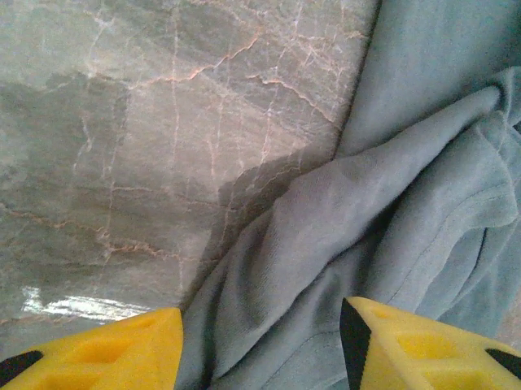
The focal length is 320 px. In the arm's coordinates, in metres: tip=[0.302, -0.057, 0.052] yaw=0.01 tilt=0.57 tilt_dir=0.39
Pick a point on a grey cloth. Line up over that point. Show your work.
Grey cloth: pixel (404, 223)
Going straight down, the gripper lands at: (207, 259)
Gap right in the image ≈ 0.077 m
Gap up in the image ≈ 0.009 m
Image right, in the arm's axes = (cos(yaw), sin(yaw)) = (cos(0.01), sin(0.01)) = (1.000, 0.010)
Image up, in the arm's axes = (-sin(yaw), cos(yaw)) = (-0.010, 1.000)
Move = gap right · image right + gap up · image up = 0.077 · (1.000, 0.010) + 0.009 · (-0.010, 1.000) = (0.077, 0.010) m
Target = tip + move = (0.302, -0.057) + (0.077, 0.010) = (0.379, -0.047) m
Length of the move = √(0.077² + 0.010²) = 0.078 m
Lined up before the move (within 0.02 m)? 0.078 ≥ 0.02, so no
